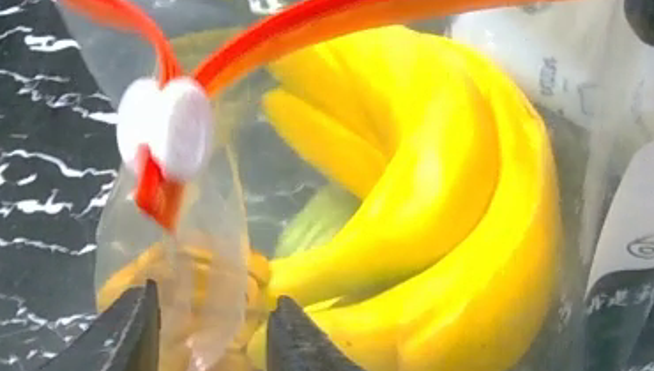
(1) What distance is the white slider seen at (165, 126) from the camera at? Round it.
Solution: ~12 cm
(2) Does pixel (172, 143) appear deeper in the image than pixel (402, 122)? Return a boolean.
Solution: False
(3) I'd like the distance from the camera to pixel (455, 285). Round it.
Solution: ~17 cm
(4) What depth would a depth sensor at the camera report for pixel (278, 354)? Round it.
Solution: ~12 cm
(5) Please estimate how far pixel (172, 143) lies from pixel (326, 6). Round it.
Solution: ~3 cm
